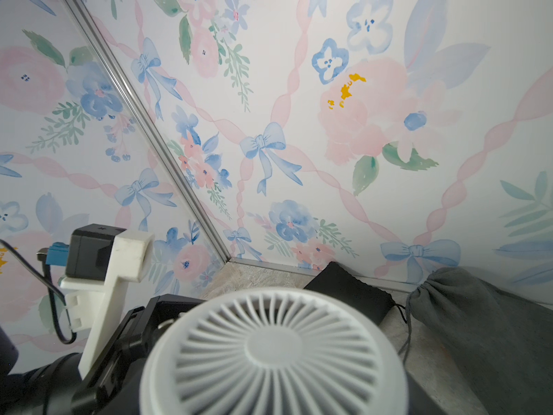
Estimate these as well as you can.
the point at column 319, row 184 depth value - 504mm
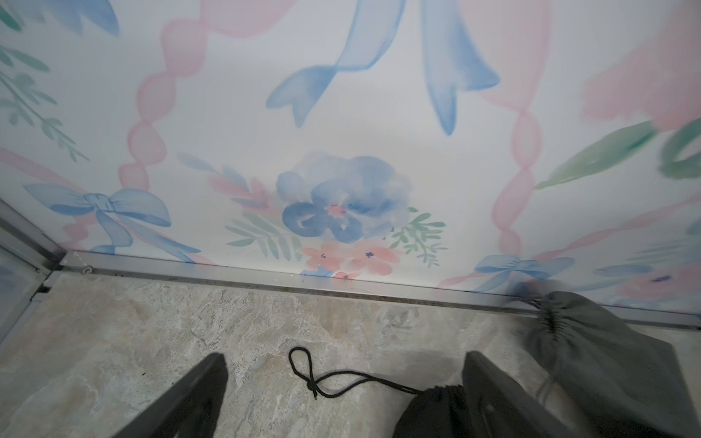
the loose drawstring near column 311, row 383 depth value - 298mm
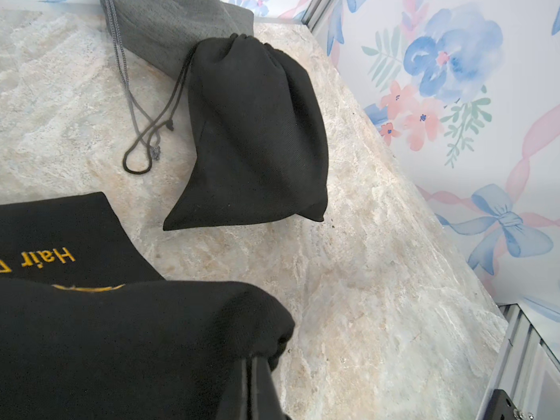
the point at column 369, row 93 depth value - 654mm
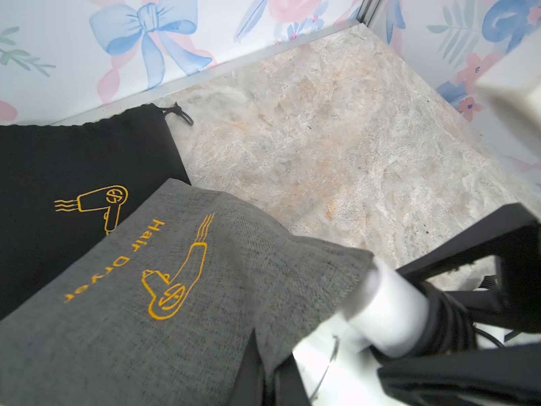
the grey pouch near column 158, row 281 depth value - 185mm
